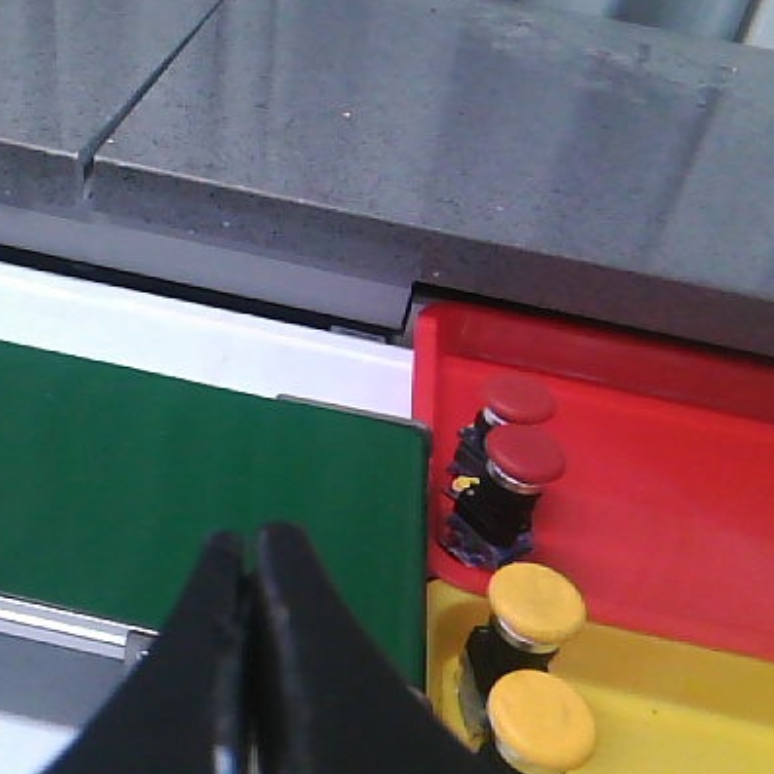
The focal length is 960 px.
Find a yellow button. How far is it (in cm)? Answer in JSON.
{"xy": [537, 603], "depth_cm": 37.9}
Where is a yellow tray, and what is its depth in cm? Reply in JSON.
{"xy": [732, 743], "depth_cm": 42.4}
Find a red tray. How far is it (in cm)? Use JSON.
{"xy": [710, 515], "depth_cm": 54.4}
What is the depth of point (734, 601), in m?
0.490
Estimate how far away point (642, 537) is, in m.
0.522
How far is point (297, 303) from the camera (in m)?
0.657
